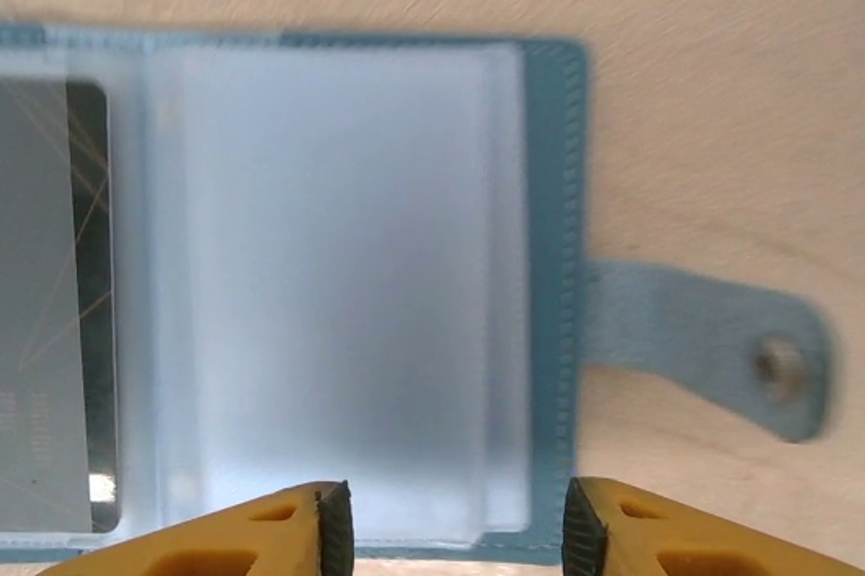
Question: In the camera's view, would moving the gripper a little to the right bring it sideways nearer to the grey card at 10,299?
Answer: no

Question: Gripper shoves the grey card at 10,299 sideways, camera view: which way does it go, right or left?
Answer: left

